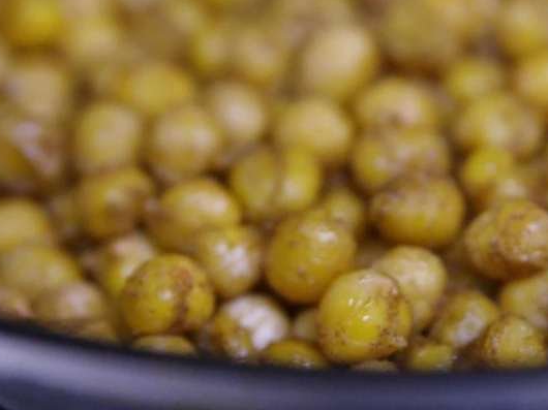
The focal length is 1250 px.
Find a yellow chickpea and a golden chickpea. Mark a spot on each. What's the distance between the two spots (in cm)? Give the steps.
Yellow chickpea: pixel (308, 255), depth ≈ 12.3 cm
Golden chickpea: pixel (397, 156), depth ≈ 13.6 cm
Difference in the image plane ≈ 1.4 cm
Depth difference = 13.6 − 12.3 = 1.3 cm
Straight-line distance = √(difference in the image plane² + depth difference²) = √(1.4² + 1.3²) = 1.9 cm
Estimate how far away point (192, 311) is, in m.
0.124
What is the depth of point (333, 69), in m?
0.149
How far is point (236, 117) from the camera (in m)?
0.145
